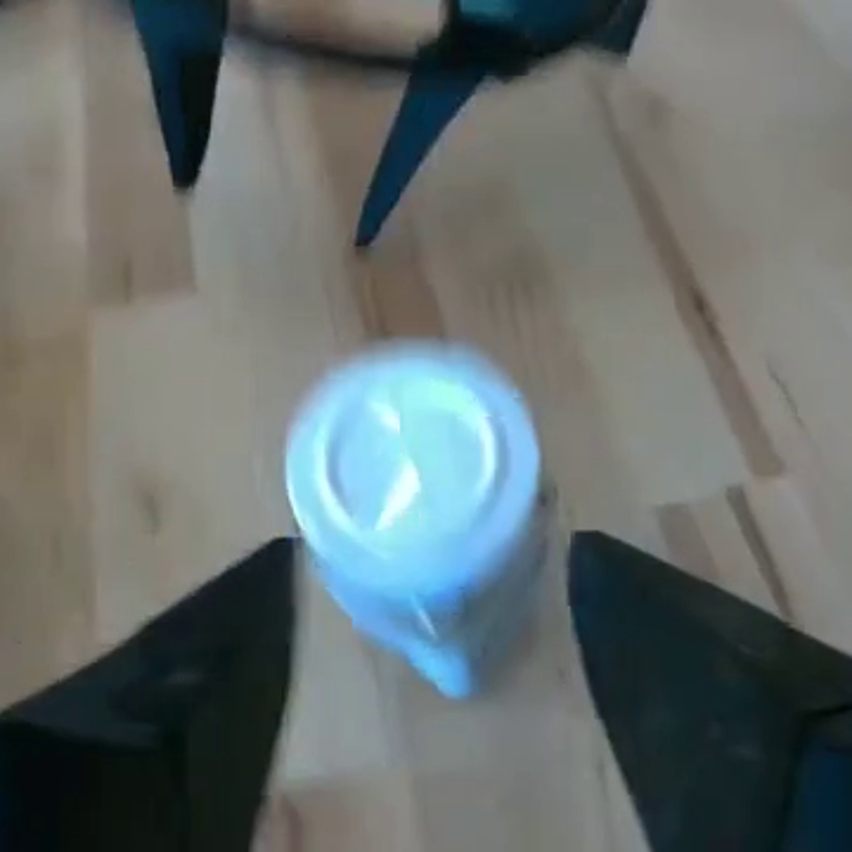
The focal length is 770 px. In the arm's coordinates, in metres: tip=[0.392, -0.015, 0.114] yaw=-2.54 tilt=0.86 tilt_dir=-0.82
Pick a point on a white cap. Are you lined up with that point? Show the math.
White cap: pixel (412, 436)
Spot straight below the gripper: (439, 571)
Error right in the image ≈ -0.002 m
Error up in the image ≈ 0.020 m
Image right, in the arm's axes = (cos(yaw), sin(yaw)) = (cos(-2.54), sin(-2.54)) = (-0.824, -0.566)
Image up, in the arm's axes = (-sin(yaw), cos(yaw)) = (0.566, -0.824)
Move = error right × image right + error up × image up = -0.002 × (-0.824, -0.566) + 0.020 × (0.566, -0.824) = (0.013, -0.015) m
Target = tip + move = (0.392, -0.015) + (0.013, -0.015) = (0.405, -0.030) m
Length of the move = √(0.013² + (-0.015)²) = 0.01985 m
Lined up (within 0.02 m)? 0.01985 < 0.02, so yes
